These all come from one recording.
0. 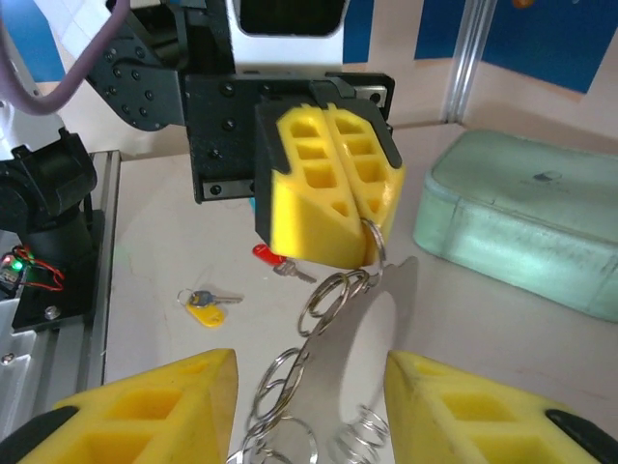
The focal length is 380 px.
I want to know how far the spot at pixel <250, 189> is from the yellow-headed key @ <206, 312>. About 0.23 meters.
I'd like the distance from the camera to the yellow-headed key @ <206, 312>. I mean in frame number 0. 0.38 meters or so.
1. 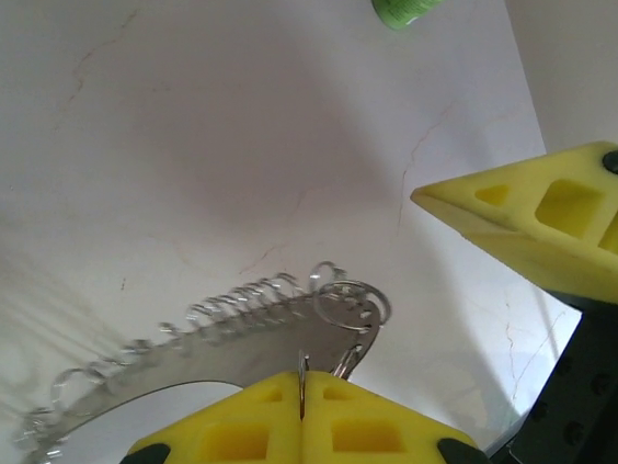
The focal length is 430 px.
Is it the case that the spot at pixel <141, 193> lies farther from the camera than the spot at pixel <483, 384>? No.
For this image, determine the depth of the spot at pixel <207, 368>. Depth: 0.26 meters.
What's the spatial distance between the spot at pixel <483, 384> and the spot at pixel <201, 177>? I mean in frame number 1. Somewhere around 0.33 meters.
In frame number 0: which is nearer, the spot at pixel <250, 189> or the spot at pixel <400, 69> The spot at pixel <250, 189> sits closer.
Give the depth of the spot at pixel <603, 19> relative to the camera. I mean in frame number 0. That's 0.57 meters.
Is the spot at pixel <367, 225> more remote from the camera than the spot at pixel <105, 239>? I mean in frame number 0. No.
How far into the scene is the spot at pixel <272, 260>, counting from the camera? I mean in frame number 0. Looks like 0.45 meters.
